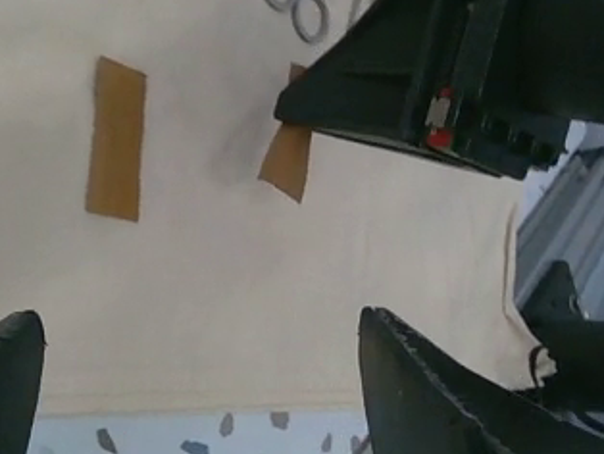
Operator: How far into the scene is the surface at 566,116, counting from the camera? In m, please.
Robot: The depth is 0.249 m.
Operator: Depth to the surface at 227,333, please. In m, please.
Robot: 0.320 m or so.
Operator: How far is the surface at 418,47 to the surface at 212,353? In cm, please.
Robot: About 14.7 cm apart.
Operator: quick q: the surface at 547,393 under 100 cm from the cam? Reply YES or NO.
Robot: YES.
